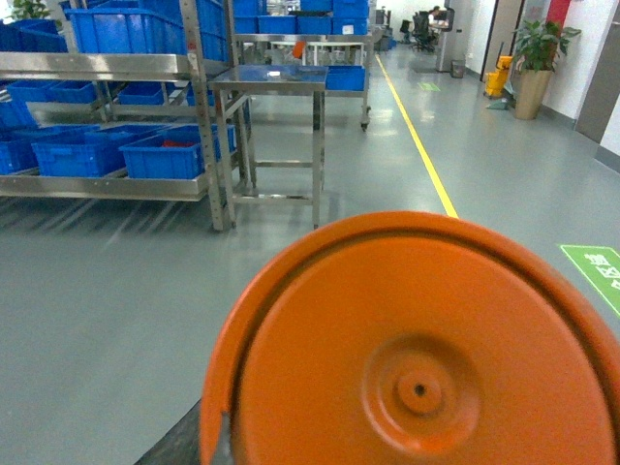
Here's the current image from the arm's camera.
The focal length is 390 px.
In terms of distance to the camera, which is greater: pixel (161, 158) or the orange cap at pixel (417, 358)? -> I think pixel (161, 158).
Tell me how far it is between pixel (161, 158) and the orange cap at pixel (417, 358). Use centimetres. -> The distance is about 196.5 cm.
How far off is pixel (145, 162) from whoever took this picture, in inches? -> 73.7 in from the camera.
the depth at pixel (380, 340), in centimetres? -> Depth: 10.3 cm.
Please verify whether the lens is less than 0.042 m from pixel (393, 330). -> nope
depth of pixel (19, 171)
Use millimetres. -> That's 2007 mm.
